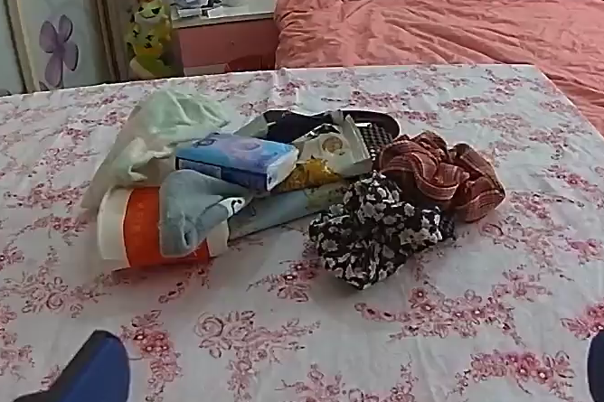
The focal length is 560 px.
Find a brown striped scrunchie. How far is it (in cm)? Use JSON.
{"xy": [442, 174], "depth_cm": 38.4}
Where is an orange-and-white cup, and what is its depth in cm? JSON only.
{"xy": [148, 233], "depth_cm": 33.3}
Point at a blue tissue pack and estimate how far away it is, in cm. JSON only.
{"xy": [239, 161], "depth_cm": 36.3}
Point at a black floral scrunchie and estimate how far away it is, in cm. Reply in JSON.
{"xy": [374, 229], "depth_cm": 34.3}
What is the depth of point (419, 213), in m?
0.331
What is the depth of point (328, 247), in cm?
34.1
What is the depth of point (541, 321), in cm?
31.0
